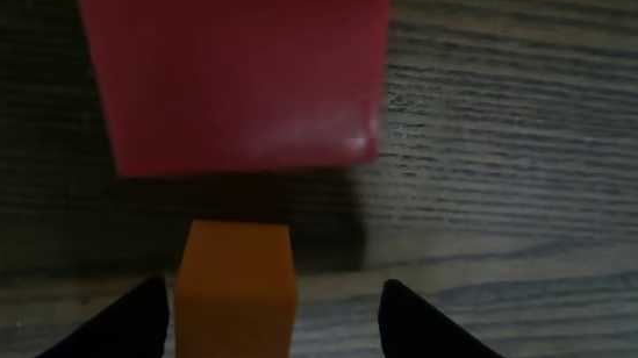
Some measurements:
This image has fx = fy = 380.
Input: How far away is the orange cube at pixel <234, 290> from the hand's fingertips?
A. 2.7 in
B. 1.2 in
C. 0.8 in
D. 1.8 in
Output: C. 0.8 in
